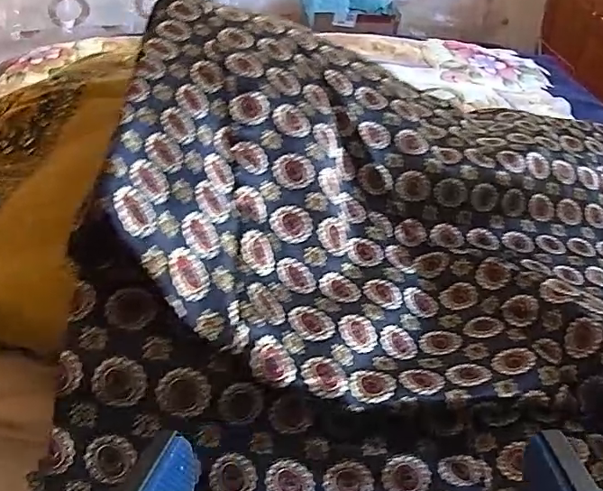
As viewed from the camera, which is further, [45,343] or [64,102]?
[64,102]

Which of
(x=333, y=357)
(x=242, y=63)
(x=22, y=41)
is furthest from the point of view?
(x=22, y=41)

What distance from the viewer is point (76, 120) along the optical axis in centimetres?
24.6

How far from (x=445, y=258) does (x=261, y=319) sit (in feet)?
0.320

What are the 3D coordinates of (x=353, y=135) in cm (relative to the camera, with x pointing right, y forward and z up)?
(2.4, 25.7, 5.1)

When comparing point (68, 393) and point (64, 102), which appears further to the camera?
point (64, 102)

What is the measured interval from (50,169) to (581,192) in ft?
0.881

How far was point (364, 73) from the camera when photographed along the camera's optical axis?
286 mm

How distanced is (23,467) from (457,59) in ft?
4.256

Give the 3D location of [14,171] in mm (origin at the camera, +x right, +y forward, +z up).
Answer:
(-130, 229, 36)

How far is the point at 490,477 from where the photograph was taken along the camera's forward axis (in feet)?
0.534

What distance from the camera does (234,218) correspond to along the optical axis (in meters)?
0.192

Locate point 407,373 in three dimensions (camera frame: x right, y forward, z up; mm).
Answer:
(36, 185, -43)

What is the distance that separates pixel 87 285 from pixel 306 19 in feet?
6.020

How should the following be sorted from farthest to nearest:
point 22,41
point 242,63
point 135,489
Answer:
point 22,41, point 242,63, point 135,489

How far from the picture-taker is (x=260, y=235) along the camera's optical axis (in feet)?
0.642

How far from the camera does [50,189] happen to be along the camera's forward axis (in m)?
0.206

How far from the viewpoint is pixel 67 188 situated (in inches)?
8.10

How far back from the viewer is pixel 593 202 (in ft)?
0.921

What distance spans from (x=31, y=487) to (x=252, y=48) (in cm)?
19.9

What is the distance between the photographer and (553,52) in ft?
6.443

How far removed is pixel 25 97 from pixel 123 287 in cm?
17.0

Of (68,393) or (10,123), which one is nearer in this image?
(68,393)
